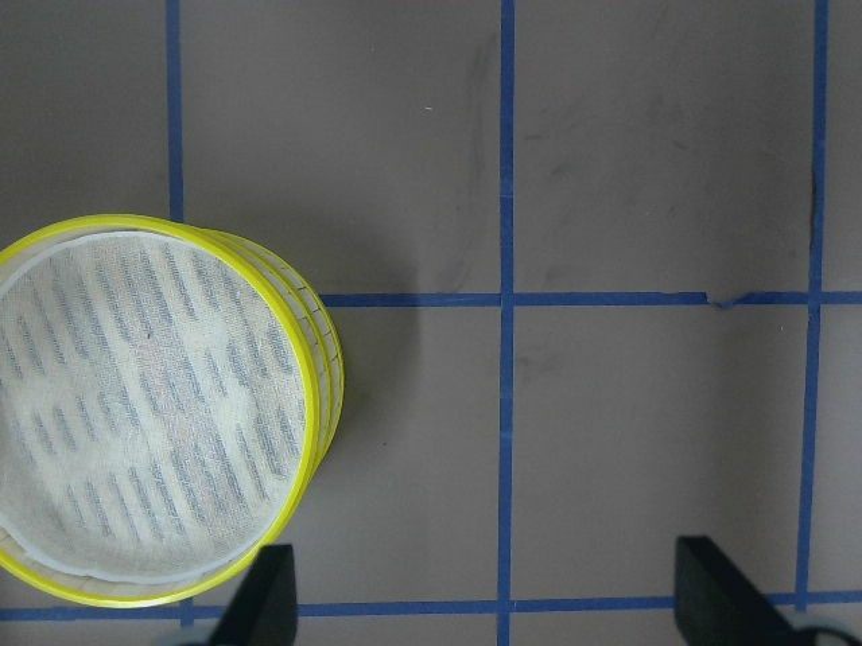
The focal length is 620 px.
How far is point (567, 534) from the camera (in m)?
0.48
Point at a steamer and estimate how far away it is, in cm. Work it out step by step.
Pixel: (156, 404)
Endpoints: (172, 222), (172, 600)
Apparent size = 600 - 222 = 378 px
Actual size ≈ 21.2 cm
Depth = focal length * actual size / apparent size = 620 * 21.2 / 378 = 34.8 cm
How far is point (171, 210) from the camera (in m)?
0.46
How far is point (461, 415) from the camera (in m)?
0.47
